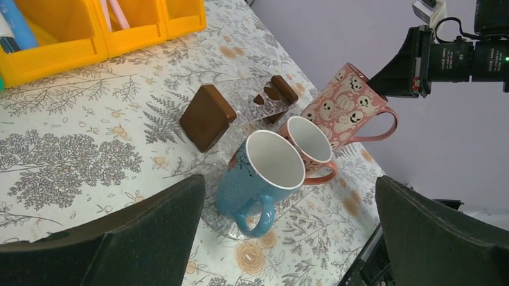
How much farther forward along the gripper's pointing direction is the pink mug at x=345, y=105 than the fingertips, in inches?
Around 10 in forward.
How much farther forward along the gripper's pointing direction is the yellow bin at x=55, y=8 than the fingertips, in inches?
Around 11 in forward.
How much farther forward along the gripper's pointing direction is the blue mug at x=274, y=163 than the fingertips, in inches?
Around 6 in forward.
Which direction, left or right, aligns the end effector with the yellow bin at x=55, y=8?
Left, I think.
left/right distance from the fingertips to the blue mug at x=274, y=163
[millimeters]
Just about 24 mm to the left.
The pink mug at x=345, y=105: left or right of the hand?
I'd say right.
